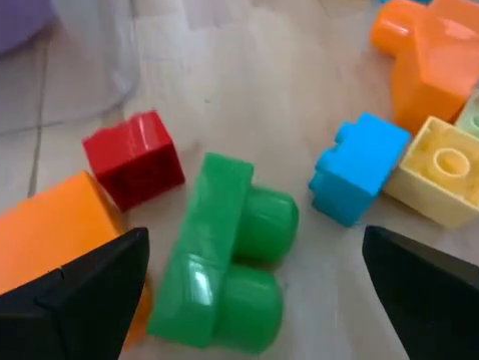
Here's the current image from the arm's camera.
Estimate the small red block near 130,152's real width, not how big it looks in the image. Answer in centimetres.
About 3.0 cm.

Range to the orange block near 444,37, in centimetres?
About 14.5 cm.

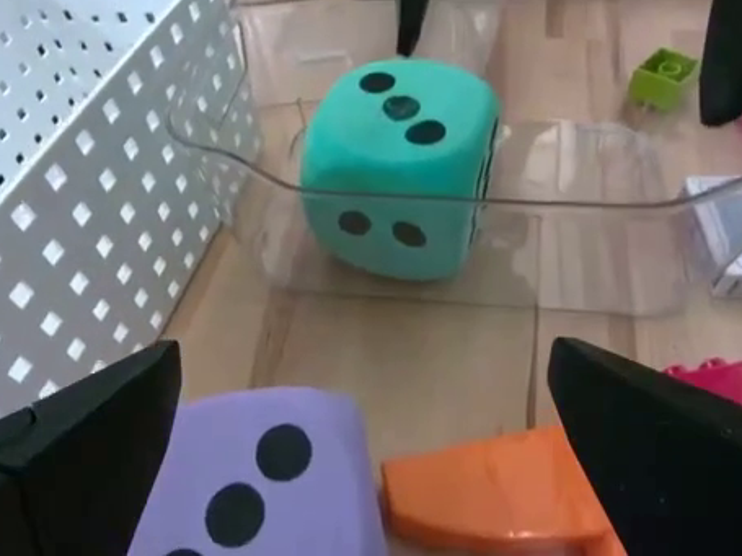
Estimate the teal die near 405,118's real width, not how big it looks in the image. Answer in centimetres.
About 8.3 cm.

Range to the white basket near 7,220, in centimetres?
About 17.9 cm.

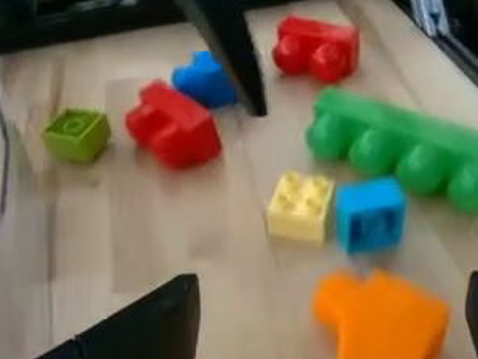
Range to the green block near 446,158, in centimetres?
About 29.6 cm.

